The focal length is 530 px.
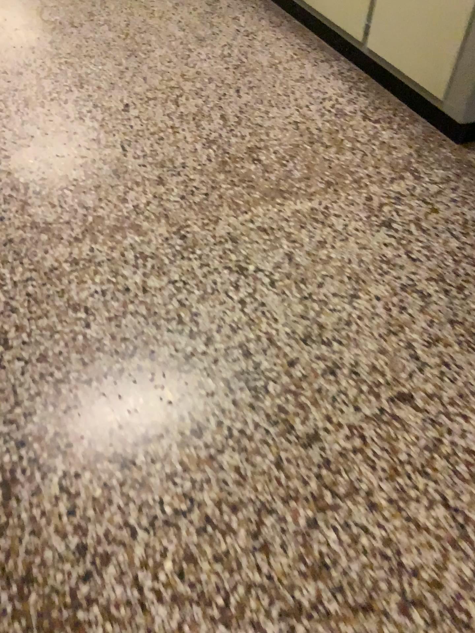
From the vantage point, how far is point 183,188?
2.03m

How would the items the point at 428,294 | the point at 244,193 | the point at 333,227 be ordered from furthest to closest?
the point at 244,193 → the point at 333,227 → the point at 428,294

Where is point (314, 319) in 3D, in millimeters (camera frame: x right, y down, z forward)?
(233, 27, 1589)

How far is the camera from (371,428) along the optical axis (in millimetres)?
1345

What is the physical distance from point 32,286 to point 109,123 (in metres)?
1.05

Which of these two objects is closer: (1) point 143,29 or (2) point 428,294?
(2) point 428,294

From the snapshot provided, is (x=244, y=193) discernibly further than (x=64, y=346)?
Yes

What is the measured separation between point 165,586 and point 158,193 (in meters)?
1.37

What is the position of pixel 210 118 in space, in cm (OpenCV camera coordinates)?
(-12, -87, 241)

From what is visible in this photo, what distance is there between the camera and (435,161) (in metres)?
2.24

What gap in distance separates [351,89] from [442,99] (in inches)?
22.6

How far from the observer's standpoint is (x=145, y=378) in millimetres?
1415

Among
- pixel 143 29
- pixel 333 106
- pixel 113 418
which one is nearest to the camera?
pixel 113 418

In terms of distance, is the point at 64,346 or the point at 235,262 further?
the point at 235,262

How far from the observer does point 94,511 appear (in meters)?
1.16

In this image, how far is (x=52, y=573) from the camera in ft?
3.53

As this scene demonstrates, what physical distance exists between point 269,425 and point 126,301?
1.92 feet

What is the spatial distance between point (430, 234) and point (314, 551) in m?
1.21

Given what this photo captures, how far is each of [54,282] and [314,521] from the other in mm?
1038

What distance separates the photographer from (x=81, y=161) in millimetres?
2137

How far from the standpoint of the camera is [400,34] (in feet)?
7.89

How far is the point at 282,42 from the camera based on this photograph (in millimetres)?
3062

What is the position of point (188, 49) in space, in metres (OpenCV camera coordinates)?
(-0.27, -1.44, 2.94)
